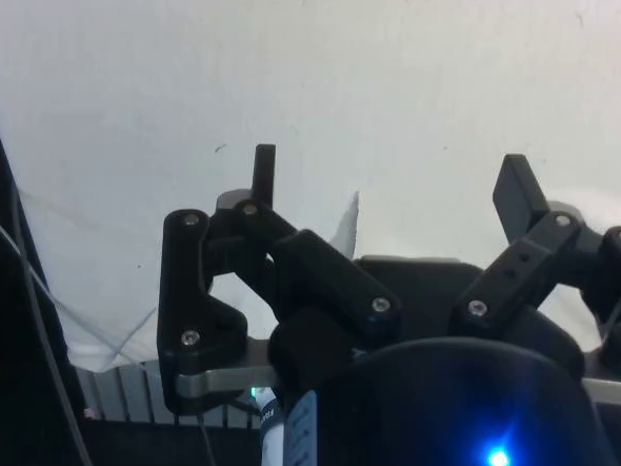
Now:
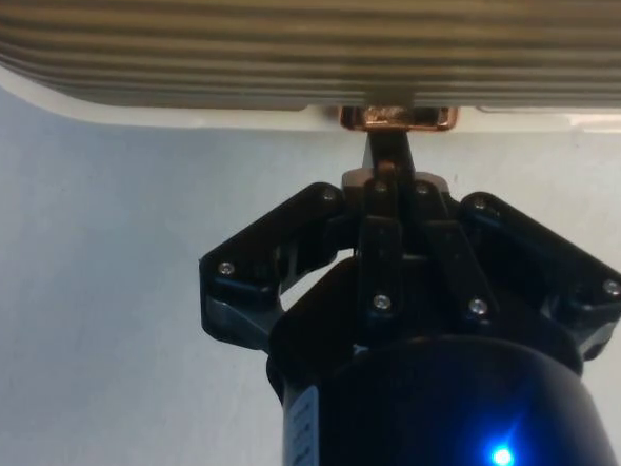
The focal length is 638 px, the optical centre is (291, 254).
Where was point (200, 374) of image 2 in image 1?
[175, 30]
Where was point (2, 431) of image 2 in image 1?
[37, 98]
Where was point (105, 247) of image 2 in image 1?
out of view
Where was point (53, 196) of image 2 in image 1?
out of view
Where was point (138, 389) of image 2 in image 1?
[130, 49]
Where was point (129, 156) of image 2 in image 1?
out of view
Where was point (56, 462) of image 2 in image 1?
[85, 121]
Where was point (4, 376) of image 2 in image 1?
[25, 49]
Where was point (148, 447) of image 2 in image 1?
[151, 102]
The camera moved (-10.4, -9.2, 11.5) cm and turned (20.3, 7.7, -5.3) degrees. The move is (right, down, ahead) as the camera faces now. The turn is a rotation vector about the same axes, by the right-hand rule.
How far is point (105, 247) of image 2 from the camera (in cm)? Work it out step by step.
Match in image 1: out of view, so can't triangulate
Estimated depth ≈ 43.0 cm
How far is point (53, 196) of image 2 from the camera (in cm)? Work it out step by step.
Match in image 1: out of view, so can't triangulate
Estimated depth ≈ 41.5 cm
